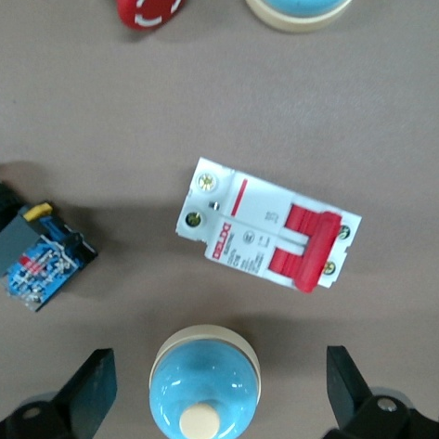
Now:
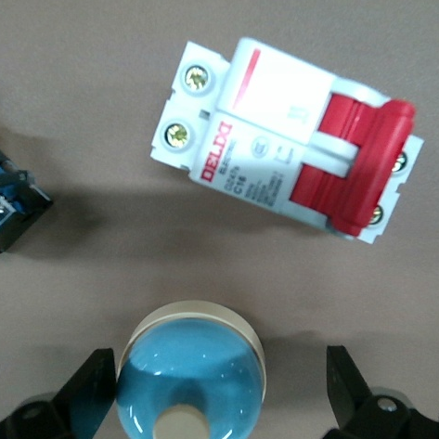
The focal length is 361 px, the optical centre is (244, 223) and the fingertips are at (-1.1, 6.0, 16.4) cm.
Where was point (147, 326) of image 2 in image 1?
[170, 345]
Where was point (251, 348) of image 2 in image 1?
[248, 360]
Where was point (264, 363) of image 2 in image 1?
[258, 369]
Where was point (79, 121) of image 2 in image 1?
[118, 195]
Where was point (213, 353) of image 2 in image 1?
[220, 365]
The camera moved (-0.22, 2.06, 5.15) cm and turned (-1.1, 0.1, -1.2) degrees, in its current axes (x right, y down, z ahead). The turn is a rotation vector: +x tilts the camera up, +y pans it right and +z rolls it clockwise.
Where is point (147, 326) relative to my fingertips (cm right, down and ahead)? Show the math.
In image 1: (170, 345)
Lens distortion: small
With the camera's turn undone = (170, 345) rotated by (1.1, -0.1, 1.2) degrees = (167, 336)
Parallax in x = 167 - 147 = 20 px
Pixels from centre = 167 - 244 = -77 px
Depth = (focal length × move right - pixels from centre × move ahead) / parallax = (361 × (-0.22) - (-77) × 5.15) / 20 = (-79.42 - (-396.55)) / 20 = 317.13 / 20 = 15.9 cm
Right of the camera = (x - centre x) × depth / focal length = (147 - 244) × 15.9 / 361 = -4.3 cm
Down from the camera = (y - centre y) × depth / focal length = (326 - 223) × 15.9 / 361 = 4.5 cm
From the fingertips = (right, down, depth) - fingertips = (-4.3, 4.5, 15.9) - (-1.1, 6.0, 16.4) = (-3.2, -1.5, -0.5) cm
If I closed now, would that point be between the fingertips? maybe
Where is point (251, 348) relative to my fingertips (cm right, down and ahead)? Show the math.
In image 1: (248, 360)
Lens distortion: small
With the camera's turn undone = (248, 360) rotated by (1.1, -0.1, 1.2) degrees = (245, 352)
Parallax in x = 245 - 251 = -6 px, too small to triangulate
Depth by eye ≈ 14.6 cm
Right of the camera = (x - centre x) × depth / focal length = (251 - 244) × 14.6 / 361 = 0.3 cm
Down from the camera = (y - centre y) × depth / focal length = (348 - 223) × 14.6 / 361 = 5.1 cm
From the fingertips = (right, down, depth) - fingertips = (0.3, 5.1, 14.6) - (-1.1, 6.0, 16.4) = (1.4, -0.9, -1.8) cm
If I closed now, would that point be between the fingertips? maybe
